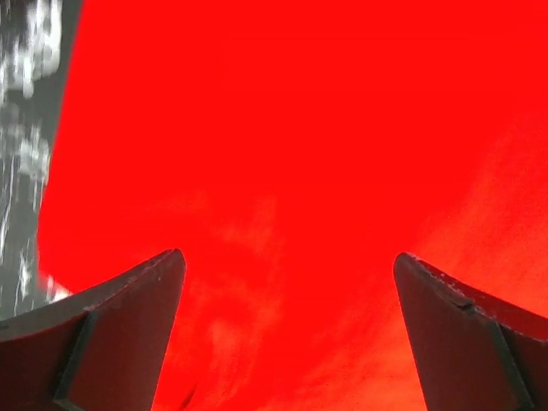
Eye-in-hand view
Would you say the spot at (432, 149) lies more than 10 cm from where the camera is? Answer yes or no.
Yes
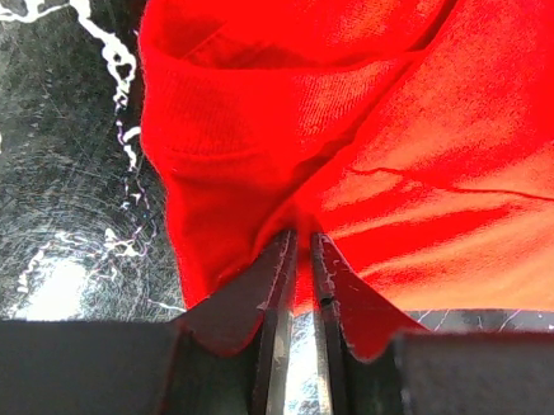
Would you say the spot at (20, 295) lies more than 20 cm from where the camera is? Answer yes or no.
No
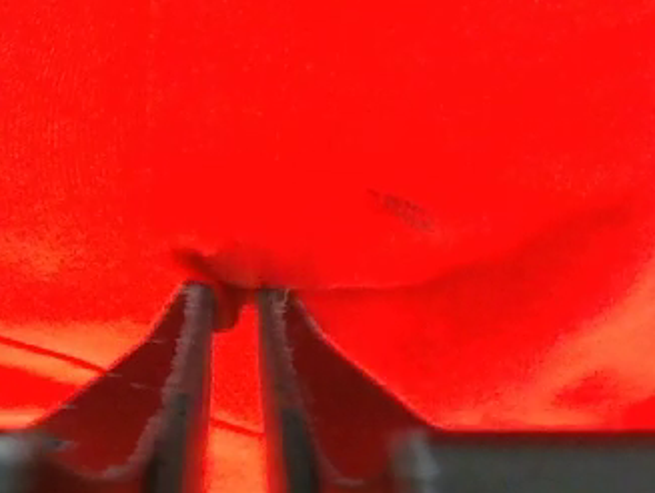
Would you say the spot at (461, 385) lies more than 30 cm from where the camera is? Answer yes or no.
No
